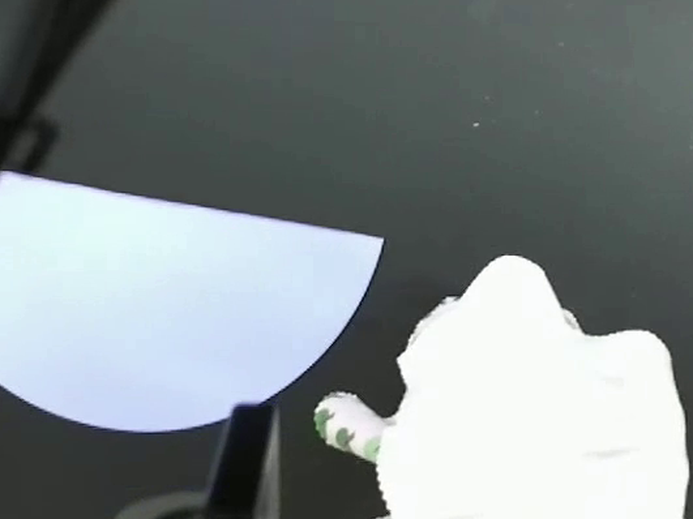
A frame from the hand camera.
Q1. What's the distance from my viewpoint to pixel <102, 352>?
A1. 19 in

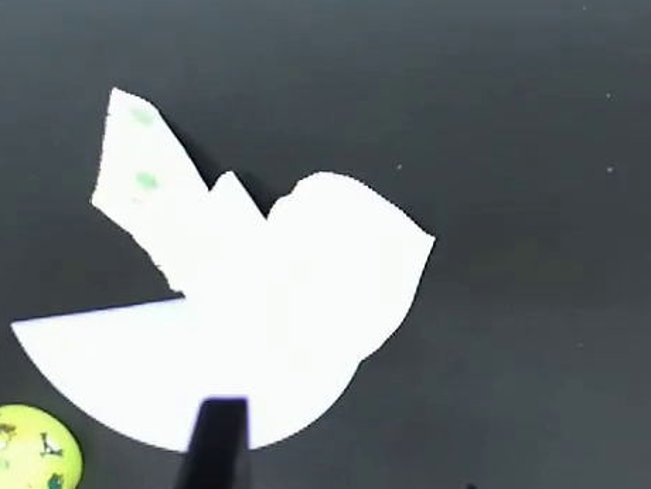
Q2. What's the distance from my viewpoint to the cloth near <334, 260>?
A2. 26 in

